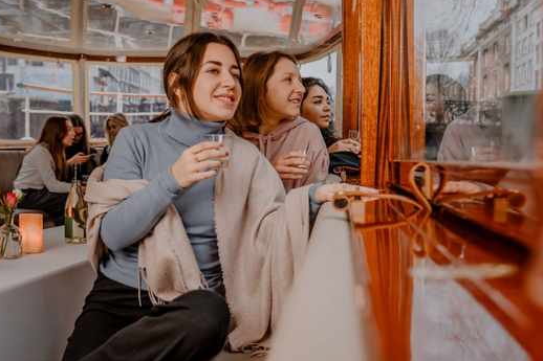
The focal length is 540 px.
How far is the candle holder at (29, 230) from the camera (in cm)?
207.6
